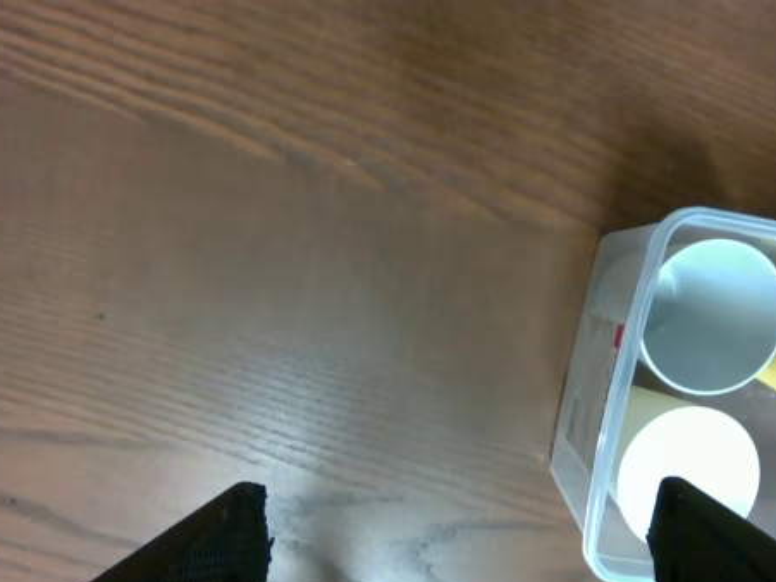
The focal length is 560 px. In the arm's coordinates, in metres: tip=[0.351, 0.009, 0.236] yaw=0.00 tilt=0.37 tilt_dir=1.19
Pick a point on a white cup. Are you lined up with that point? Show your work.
White cup: at (716, 319)
Spot straight below the gripper: (387, 320)
Offset right in the picture ~ 0.182 m
Offset up in the picture ~ 0.005 m
Picture right, in the arm's axes = (cos(yaw), sin(yaw)) = (cos(0.00), sin(0.00)) = (1.000, 0.000)
Picture up, in the arm's axes = (-sin(yaw), cos(yaw)) = (0.000, 1.000)
Move = offset right * picture right + offset up * picture up = 0.182 * (1.000, 0.000) + 0.005 * (0.000, 1.000) = (0.182, 0.005) m
New position = tip + move = (0.351, 0.009) + (0.182, 0.005) = (0.533, 0.014) m
Length of the move = sqrt(0.182**2 + 0.005**2) = 0.182 m
Lined up (within 0.02 m)? 0.182 >= 0.02, so no
